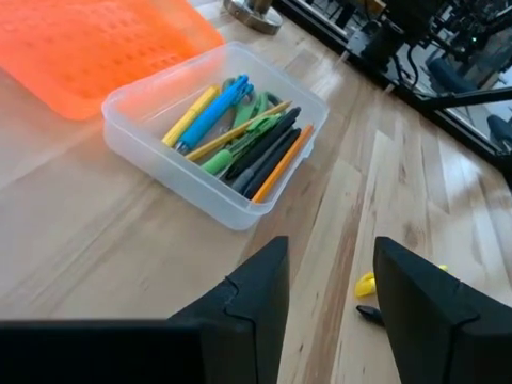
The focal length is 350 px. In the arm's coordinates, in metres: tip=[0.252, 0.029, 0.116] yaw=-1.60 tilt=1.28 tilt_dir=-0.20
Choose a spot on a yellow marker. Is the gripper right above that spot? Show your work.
Yellow marker: at (211, 94)
Spot straight below the gripper: below the picture
Gap right in the picture: about -0.063 m
Gap up in the picture: about 0.244 m
Picture right, in the arm's axes = (cos(yaw), sin(yaw)) = (cos(-1.60), sin(-1.60)) = (-0.029, -1.000)
Picture up, in the arm's axes = (-sin(yaw), cos(yaw)) = (1.000, -0.029)
Move = gap right * picture right + gap up * picture up = -0.063 * (-0.029, -1.000) + 0.244 * (1.000, -0.029) = (0.246, 0.056) m
Goal = tip + move = (0.252, 0.029) + (0.246, 0.056) = (0.498, 0.085) m
Distance to move = sqrt(0.246^2 + 0.056^2) = 0.252 m
Lined up (within 0.02 m)? 0.252 >= 0.02, so no
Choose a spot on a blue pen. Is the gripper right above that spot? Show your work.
Blue pen: at (240, 89)
Spot straight below the gripper: below the picture
Gap right in the picture: about -0.041 m
Gap up in the picture: about 0.263 m
Picture right, in the arm's axes = (cos(yaw), sin(yaw)) = (cos(-1.60), sin(-1.60)) = (-0.029, -1.000)
Picture up, in the arm's axes = (-sin(yaw), cos(yaw)) = (1.000, -0.029)
Move = gap right * picture right + gap up * picture up = -0.041 * (-0.029, -1.000) + 0.263 * (1.000, -0.029) = (0.264, 0.033) m
Goal = tip + move = (0.252, 0.029) + (0.264, 0.033) = (0.516, 0.062) m
Distance to move = sqrt(0.264^2 + 0.033^2) = 0.266 m
Lined up (within 0.02 m)? 0.266 >= 0.02, so no
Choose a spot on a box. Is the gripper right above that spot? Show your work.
Box: at (145, 106)
Spot straight below the gripper: below the picture
Gap right in the picture: about -0.103 m
Gap up in the picture: about 0.183 m
Picture right, in the arm's axes = (cos(yaw), sin(yaw)) = (cos(-1.60), sin(-1.60)) = (-0.029, -1.000)
Picture up, in the arm's axes = (-sin(yaw), cos(yaw)) = (1.000, -0.029)
Move = gap right * picture right + gap up * picture up = -0.103 * (-0.029, -1.000) + 0.183 * (1.000, -0.029) = (0.186, 0.098) m
Goal = tip + move = (0.252, 0.029) + (0.186, 0.098) = (0.438, 0.127) m
Distance to move = sqrt(0.186^2 + 0.098^2) = 0.210 m
Lined up (within 0.02 m)? 0.210 >= 0.02, so no
